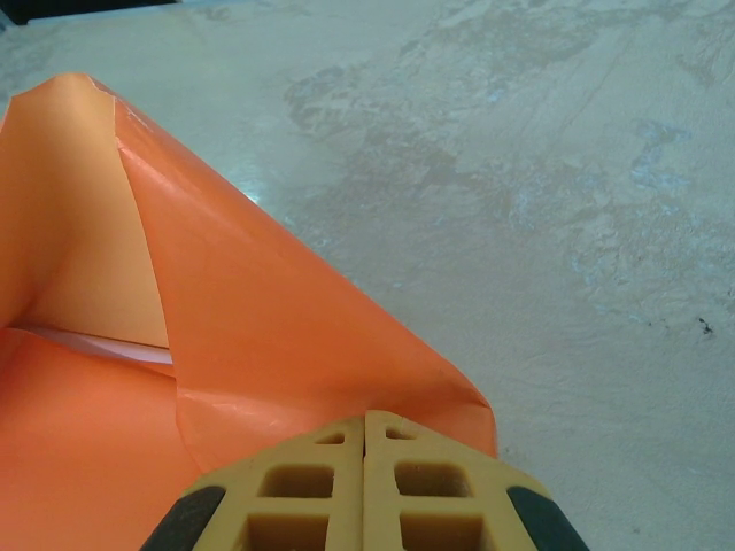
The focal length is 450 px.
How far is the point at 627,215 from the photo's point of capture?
268 mm

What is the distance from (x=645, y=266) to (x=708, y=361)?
0.186 feet

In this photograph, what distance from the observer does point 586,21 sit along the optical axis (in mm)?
353

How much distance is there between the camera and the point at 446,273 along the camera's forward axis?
27.7 cm

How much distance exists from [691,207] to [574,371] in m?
0.124

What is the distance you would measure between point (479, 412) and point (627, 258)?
0.667 ft

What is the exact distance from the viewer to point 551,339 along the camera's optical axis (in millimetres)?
244

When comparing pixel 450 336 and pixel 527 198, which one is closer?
pixel 450 336

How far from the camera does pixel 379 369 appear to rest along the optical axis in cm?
8.9

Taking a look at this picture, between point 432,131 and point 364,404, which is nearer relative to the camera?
point 364,404

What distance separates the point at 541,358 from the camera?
9.47 inches

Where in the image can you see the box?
(103, 342)

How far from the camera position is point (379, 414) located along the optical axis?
0.295 ft

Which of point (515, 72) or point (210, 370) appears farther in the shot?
point (515, 72)

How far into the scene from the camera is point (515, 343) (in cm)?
24.7

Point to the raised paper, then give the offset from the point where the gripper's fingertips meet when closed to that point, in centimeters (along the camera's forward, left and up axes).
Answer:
(264,333), offset (-0.7, 2.0, 2.2)

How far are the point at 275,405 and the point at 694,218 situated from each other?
270mm

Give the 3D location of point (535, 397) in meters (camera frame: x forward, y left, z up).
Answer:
(0.232, -0.088, -0.064)

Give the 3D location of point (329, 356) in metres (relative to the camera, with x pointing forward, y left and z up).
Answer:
(0.088, 0.007, -0.016)
